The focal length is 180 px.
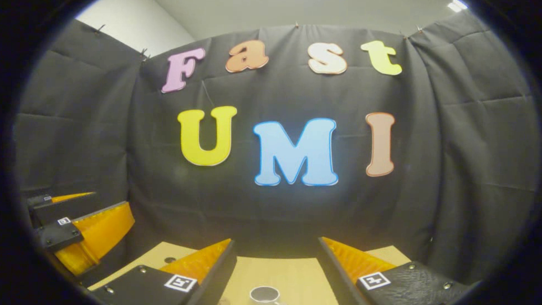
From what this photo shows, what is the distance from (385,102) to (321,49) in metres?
0.49

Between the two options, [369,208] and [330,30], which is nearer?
[369,208]

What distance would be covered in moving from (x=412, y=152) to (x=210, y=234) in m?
1.11

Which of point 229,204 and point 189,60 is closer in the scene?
point 229,204

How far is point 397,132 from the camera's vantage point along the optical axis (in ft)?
2.29

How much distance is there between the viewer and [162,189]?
0.81 m

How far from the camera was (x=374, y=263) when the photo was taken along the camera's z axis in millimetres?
80

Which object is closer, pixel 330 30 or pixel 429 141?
pixel 429 141

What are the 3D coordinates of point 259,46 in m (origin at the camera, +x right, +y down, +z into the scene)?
(-0.074, -0.709, 0.877)

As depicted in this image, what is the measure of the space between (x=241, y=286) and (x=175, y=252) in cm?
38.8

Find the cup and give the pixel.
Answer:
(265, 297)

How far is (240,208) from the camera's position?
0.77m

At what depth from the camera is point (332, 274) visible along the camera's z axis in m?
0.09

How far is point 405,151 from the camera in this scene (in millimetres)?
680

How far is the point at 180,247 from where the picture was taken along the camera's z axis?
26.38 inches

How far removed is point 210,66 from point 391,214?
52.57 inches

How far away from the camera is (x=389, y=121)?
0.70 metres

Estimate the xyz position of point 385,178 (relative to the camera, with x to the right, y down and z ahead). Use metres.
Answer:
(0.527, 0.132, 0.689)
